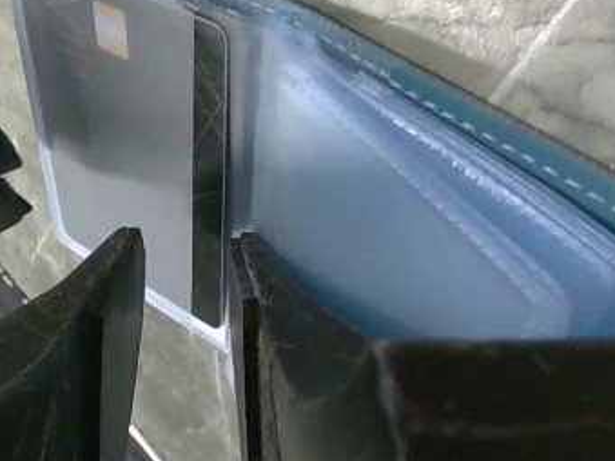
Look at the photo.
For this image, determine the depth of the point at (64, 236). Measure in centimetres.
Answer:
That's 20.2 centimetres.
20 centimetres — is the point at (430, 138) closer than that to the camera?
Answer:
Yes
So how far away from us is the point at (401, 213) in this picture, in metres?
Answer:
Its depth is about 0.114 metres.
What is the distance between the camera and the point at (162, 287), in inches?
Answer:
Roughly 7.1 inches from the viewpoint.
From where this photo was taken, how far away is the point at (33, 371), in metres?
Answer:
Approximately 0.075 metres.
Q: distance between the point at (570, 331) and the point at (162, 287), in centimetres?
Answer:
Just about 10.8 centimetres.
